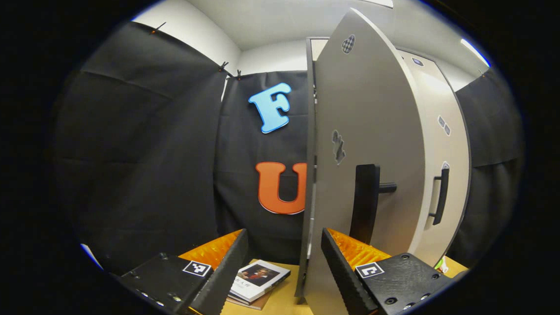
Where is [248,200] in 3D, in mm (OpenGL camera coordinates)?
(-168, -253, -787)

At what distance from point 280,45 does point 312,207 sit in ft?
6.20

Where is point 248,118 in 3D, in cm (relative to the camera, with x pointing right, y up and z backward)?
(-19.0, 26.0, -88.9)

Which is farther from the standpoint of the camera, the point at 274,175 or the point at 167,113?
the point at 274,175

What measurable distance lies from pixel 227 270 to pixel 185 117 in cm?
75.7

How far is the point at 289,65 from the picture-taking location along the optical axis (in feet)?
4.25

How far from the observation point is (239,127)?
2.835ft

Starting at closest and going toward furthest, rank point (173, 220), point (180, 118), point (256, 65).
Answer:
point (173, 220) < point (180, 118) < point (256, 65)

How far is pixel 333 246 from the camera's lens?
4.05 inches

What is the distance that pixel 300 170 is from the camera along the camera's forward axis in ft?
2.64

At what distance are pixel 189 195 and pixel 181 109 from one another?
459mm

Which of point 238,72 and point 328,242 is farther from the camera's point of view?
point 238,72

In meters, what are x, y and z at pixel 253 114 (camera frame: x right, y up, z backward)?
(-0.160, 0.289, -0.897)

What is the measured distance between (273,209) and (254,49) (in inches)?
75.75

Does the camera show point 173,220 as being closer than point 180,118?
Yes

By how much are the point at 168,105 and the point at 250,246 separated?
0.94 m

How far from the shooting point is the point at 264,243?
74.7 cm

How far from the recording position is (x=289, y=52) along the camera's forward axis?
4.325ft

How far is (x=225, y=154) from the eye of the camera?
821 millimetres

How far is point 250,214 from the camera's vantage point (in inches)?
30.46

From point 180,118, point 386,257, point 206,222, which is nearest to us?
point 386,257

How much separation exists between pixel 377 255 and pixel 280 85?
1023 mm

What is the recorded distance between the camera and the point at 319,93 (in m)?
0.33
